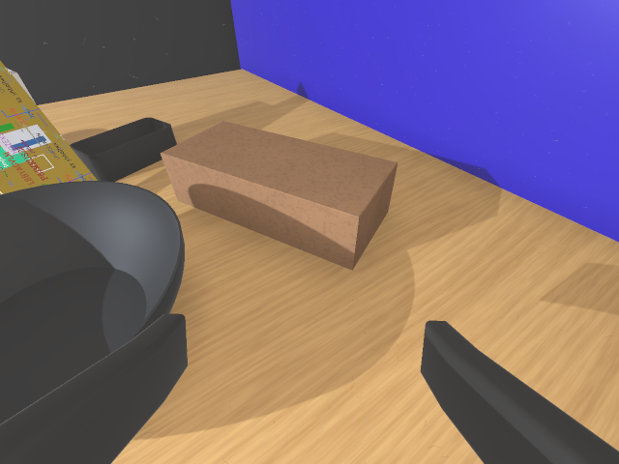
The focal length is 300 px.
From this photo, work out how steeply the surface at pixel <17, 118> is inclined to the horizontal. approx. 45 degrees
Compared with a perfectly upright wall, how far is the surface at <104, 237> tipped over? approx. 44 degrees
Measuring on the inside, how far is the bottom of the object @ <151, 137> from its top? approx. 0.04m
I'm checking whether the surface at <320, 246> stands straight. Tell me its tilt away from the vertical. approx. 0 degrees
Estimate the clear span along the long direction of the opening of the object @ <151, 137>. approx. 0.12m
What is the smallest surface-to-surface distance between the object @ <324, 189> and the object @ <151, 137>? approx. 0.10m
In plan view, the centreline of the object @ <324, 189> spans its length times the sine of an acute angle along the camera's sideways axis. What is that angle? approx. 60 degrees
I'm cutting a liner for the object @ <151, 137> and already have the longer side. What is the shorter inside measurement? approx. 0.06m
